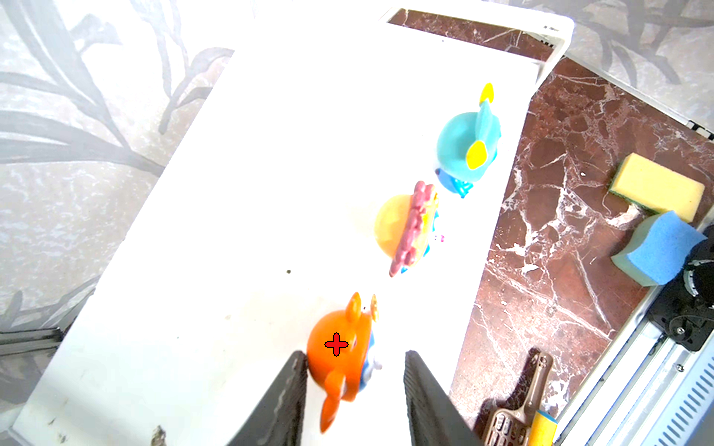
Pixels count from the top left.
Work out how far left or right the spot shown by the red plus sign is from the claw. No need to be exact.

6 mm to the left

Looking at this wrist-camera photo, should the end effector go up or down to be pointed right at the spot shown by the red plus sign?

Up

